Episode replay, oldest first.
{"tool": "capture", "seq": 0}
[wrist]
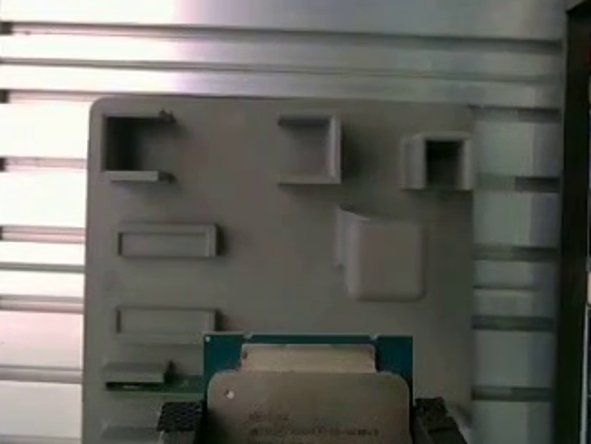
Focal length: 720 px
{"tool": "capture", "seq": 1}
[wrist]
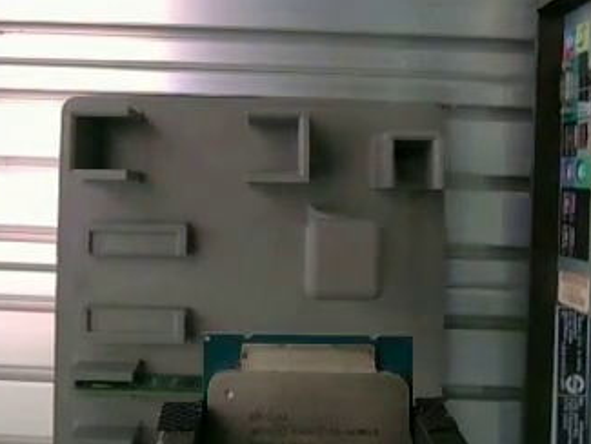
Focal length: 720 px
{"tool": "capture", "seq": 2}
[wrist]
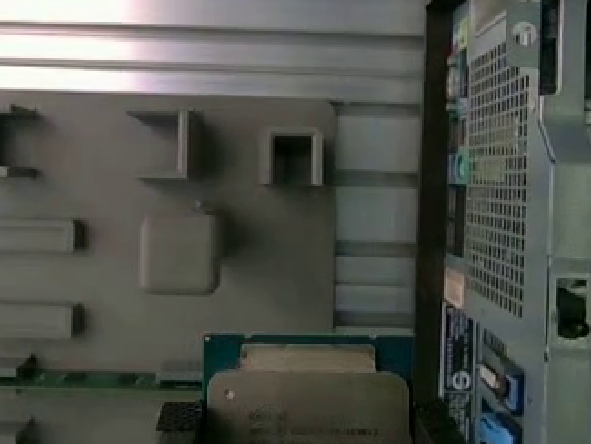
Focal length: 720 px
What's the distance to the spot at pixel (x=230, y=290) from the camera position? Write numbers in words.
Forty-one centimetres
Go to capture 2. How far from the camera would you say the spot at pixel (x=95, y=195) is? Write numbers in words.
Forty-one centimetres
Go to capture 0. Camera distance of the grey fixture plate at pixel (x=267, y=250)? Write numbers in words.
Forty-one centimetres
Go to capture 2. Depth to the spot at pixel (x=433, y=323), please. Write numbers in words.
Forty centimetres
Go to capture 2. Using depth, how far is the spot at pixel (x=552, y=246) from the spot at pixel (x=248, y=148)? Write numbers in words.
Twenty centimetres
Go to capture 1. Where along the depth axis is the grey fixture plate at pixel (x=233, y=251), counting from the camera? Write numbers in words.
Forty-one centimetres
